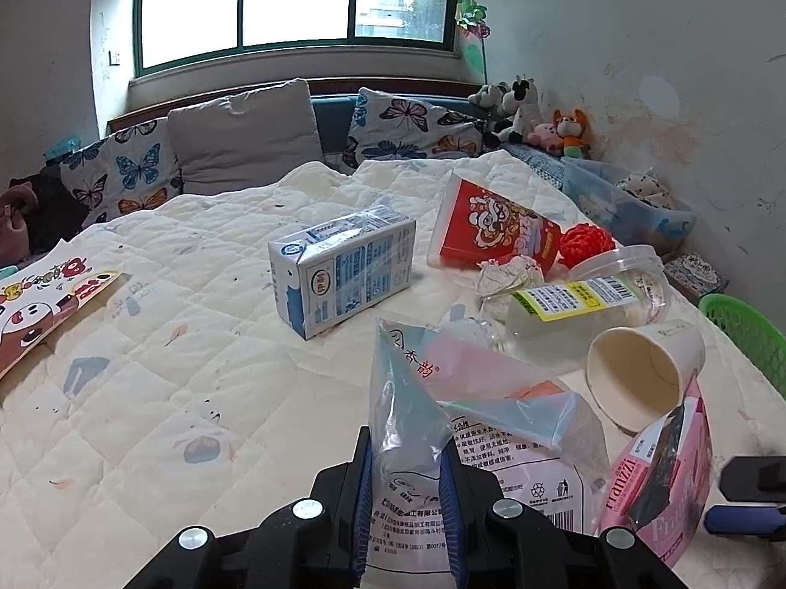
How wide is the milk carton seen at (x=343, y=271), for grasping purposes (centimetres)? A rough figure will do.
~7 cm.
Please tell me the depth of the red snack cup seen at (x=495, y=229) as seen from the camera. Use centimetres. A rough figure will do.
~31 cm.
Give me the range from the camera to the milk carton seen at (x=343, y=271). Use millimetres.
~251 mm.
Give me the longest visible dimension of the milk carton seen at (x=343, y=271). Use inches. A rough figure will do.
~4 in.
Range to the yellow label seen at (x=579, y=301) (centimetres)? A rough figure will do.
~23 cm.
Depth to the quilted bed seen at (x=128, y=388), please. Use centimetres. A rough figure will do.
~22 cm.
